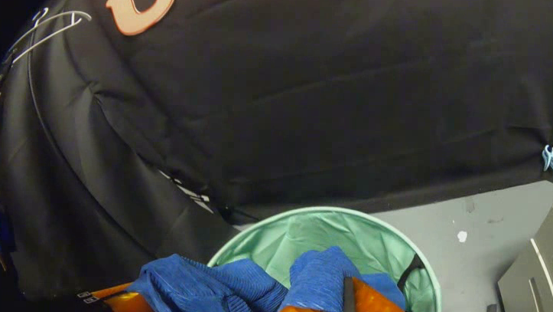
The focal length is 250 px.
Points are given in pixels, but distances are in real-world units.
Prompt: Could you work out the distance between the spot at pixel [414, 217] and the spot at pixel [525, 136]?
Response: about 67.1 cm

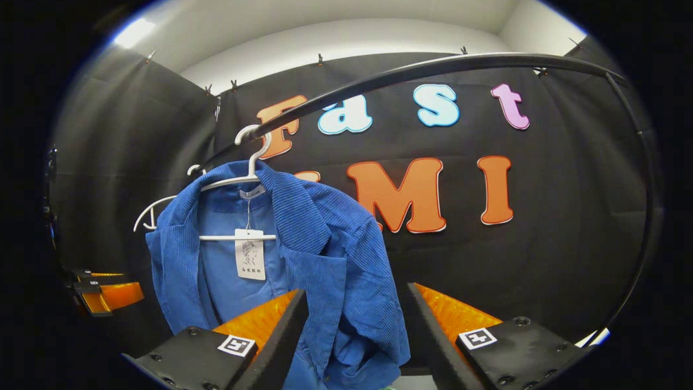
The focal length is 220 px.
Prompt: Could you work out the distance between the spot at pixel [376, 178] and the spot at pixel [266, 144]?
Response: about 57.9 cm

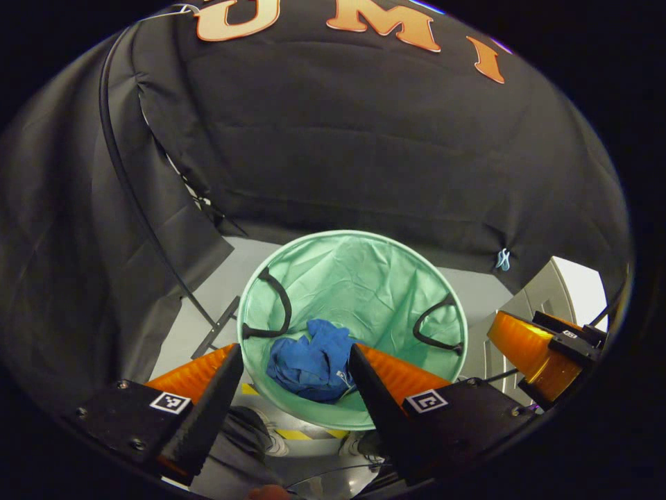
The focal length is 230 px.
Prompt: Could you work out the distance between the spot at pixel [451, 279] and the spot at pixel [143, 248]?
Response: about 146.9 cm

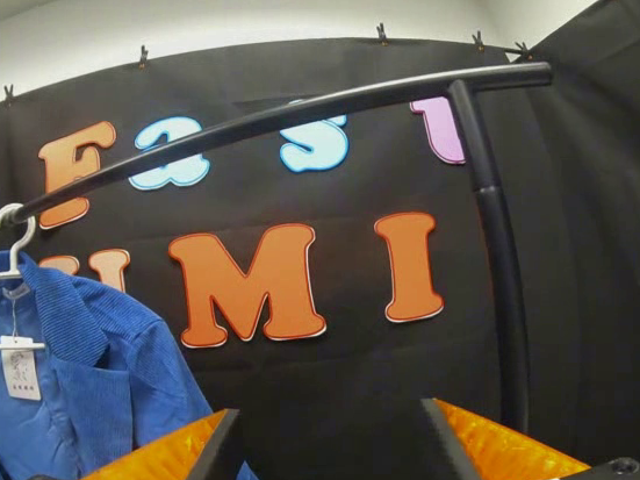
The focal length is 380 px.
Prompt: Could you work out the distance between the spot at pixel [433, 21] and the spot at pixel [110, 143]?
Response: about 207.5 cm

